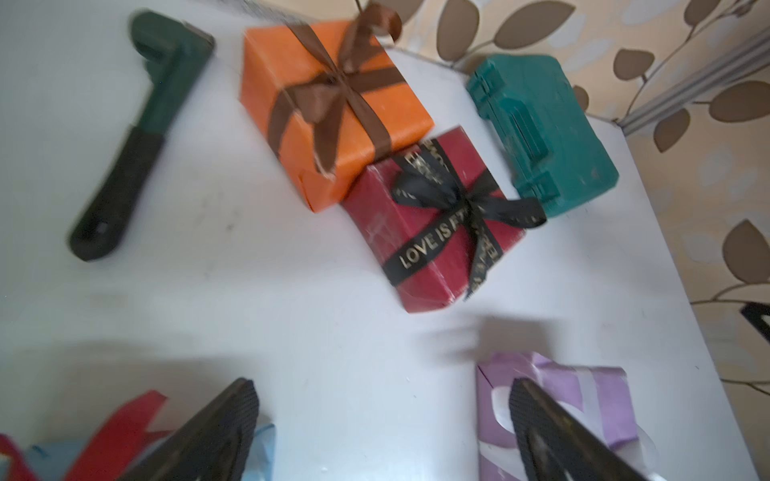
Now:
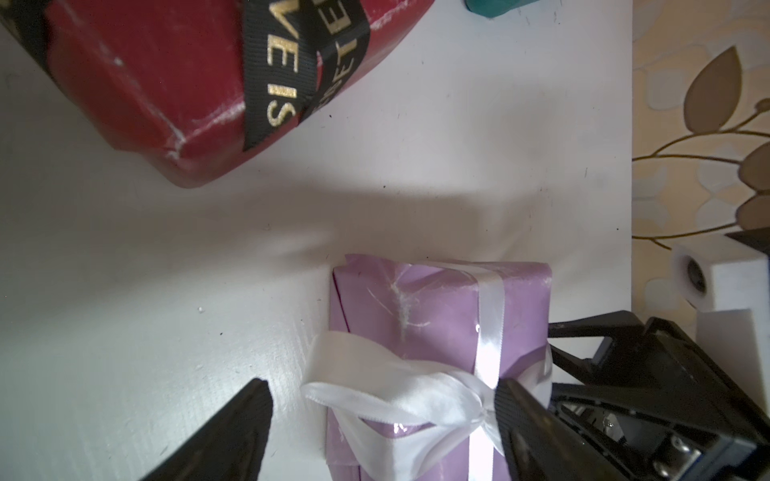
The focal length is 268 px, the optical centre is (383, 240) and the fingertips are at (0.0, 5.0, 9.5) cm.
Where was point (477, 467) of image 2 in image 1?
out of view
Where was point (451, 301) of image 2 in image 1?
[563, 378]
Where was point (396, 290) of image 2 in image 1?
[534, 366]
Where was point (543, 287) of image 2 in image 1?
[621, 381]
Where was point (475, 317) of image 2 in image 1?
[579, 391]
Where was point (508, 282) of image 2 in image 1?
[595, 374]
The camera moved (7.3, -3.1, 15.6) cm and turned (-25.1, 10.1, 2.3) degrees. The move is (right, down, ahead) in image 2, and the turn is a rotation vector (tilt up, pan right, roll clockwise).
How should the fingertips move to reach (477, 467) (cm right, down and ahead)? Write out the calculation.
In image 1: out of view, so can't triangulate
Depth by eye ≈ 15.4 cm
Right of the camera ≈ 5.4 cm
Down from the camera ≈ 12.3 cm
From the fingertips = (right, down, depth) - fingertips = (5.4, 12.3, 15.4) - (0.0, 5.0, 9.5) = (5.4, 7.3, 5.9) cm
Between the fingers? no
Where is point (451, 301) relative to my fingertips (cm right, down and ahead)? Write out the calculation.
In image 1: (563, 378)
Lens distortion: small, but non-square pixels can throw off triangulation
Depth by eye ≈ 12.7 cm
Right of the camera ≈ 3.2 cm
Down from the camera ≈ 2.7 cm
From the fingertips = (right, down, depth) - fingertips = (3.2, 2.7, 12.7) - (0.0, 5.0, 9.5) = (3.2, -2.3, 3.2) cm
Between the fingers? no
